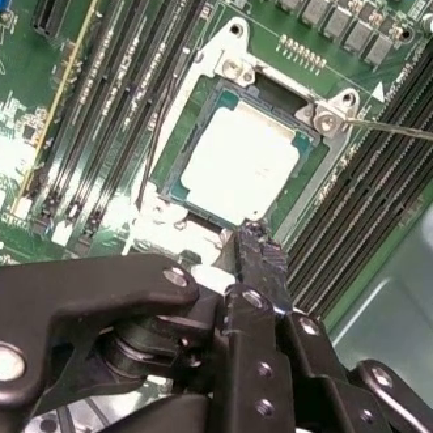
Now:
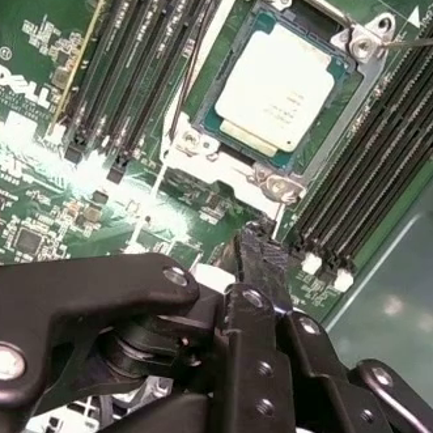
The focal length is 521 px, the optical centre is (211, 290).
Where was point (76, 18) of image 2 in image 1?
[41, 95]
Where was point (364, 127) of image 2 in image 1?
[331, 196]
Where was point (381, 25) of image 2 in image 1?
[345, 99]
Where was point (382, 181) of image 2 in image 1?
[350, 246]
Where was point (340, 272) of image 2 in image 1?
hidden
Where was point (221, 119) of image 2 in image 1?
[187, 191]
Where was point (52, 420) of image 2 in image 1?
out of view
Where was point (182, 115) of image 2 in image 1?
[149, 185]
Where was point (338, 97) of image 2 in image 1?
[304, 168]
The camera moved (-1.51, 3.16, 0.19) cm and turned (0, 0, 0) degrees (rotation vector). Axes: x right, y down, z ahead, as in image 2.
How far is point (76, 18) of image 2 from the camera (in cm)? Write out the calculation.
Match in image 1: (41, 95)
Lens distortion: small
Without the rotation = (41, 95) rotated by (0, 0, 0) degrees = (41, 95)
Parallax in y = 95 - 18 = 77 px
Pixels from centre = 95 - 290 = -195 px
Depth = (focal length * move down - pixels from centre * move ahead) / parallax = (521 * 3.16 - (-195) * 0.19) / 77 = (1646.36 - (-37.05)) / 77 = 1683.41 / 77 = 21.9 cm
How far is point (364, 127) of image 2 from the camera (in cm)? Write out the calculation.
Match in image 1: (331, 196)
Lens distortion: small
Without the rotation = (331, 196) rotated by (0, 0, 0) degrees = (331, 196)
Parallax in y = 196 - 127 = 69 px
Pixels from centre = 196 - 290 = -94 px
Depth = (focal length * move down - pixels from centre * move ahead) / parallax = (521 * 3.16 - (-94) * 0.19) / 69 = (1646.36 - (-17.86)) / 69 = 1664.22 / 69 = 24.1 cm
